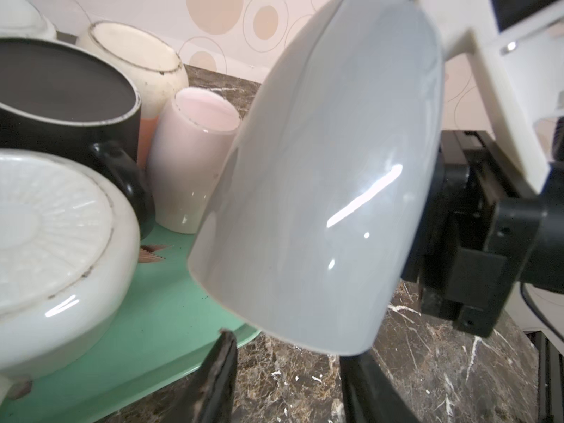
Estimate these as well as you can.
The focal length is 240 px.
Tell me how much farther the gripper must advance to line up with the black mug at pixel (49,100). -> 8 centimeters ahead.
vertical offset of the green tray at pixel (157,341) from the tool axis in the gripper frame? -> It's 7 centimeters down in the gripper's frame.
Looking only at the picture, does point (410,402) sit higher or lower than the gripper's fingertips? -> Point (410,402) is lower in the picture.
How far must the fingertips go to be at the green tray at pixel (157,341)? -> Something like 12 centimeters.
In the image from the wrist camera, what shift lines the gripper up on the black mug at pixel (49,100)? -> I'd say 13 centimeters left and 8 centimeters up.
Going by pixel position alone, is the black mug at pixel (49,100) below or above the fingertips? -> In the shot, the black mug at pixel (49,100) is above the fingertips.
